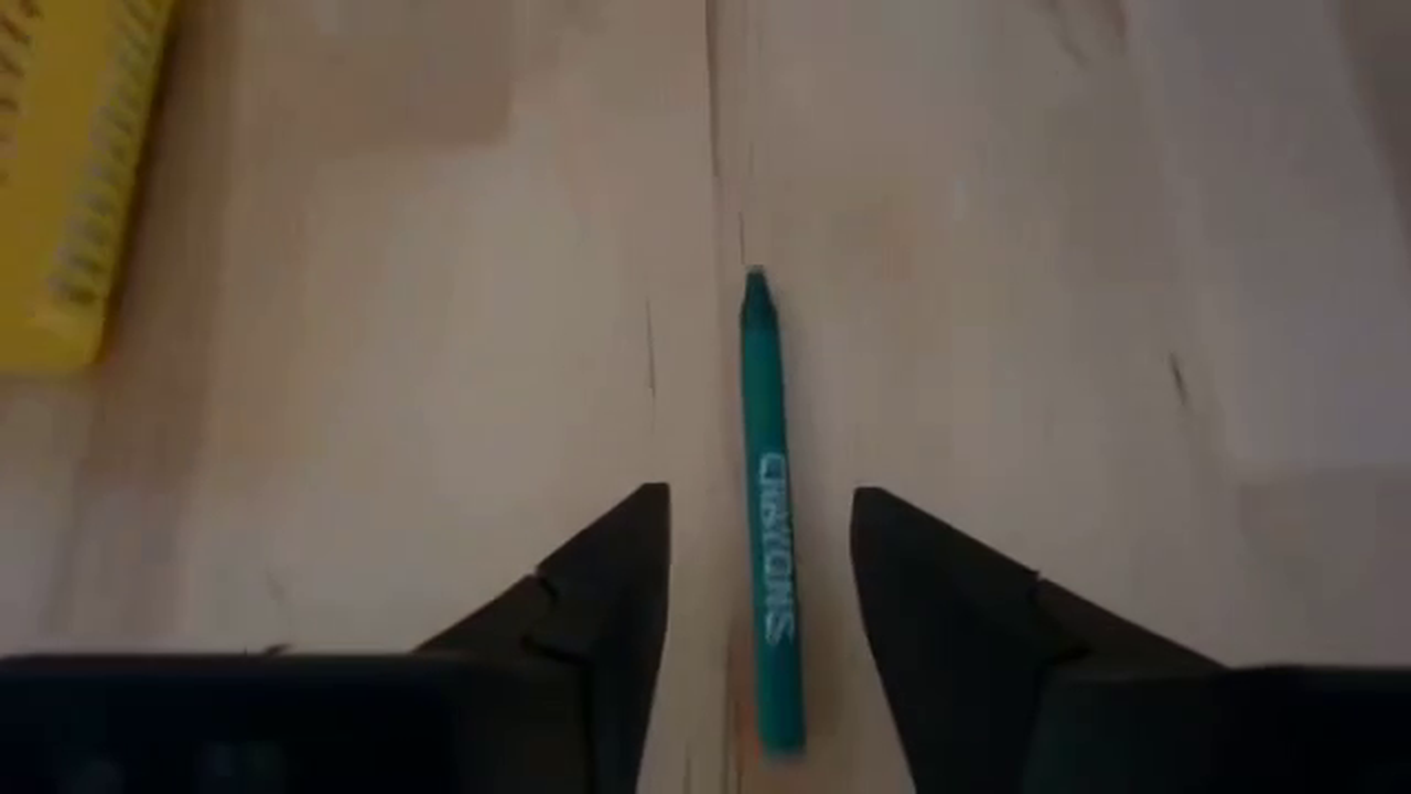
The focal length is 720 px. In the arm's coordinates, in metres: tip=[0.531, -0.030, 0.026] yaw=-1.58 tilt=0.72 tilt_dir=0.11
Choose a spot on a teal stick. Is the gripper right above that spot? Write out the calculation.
Teal stick: at (761, 353)
Spot straight below the gripper: (779, 550)
Error right in the image: about -0.002 m
Error up in the image: about 0.038 m
Image right, in the arm's axes = (cos(yaw), sin(yaw)) = (cos(-1.58), sin(-1.58)) = (-0.009, -1.000)
Image up, in the arm's axes = (-sin(yaw), cos(yaw)) = (1.000, -0.009)
Move = error right * image right + error up * image up = -0.002 * (-0.009, -1.000) + 0.038 * (1.000, -0.009) = (0.038, 0.002) m
New position = tip + move = (0.531, -0.030) + (0.038, 0.002) = (0.569, -0.028) m
Distance to move = sqrt(0.038^2 + 0.002^2) = 0.038 m
Lined up (within 0.02 m)? 0.038 >= 0.02, so no
